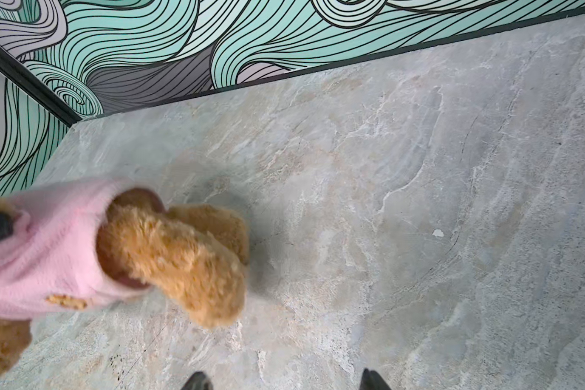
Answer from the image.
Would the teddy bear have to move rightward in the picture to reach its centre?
Yes
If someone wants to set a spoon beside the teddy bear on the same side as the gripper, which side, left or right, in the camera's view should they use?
Right
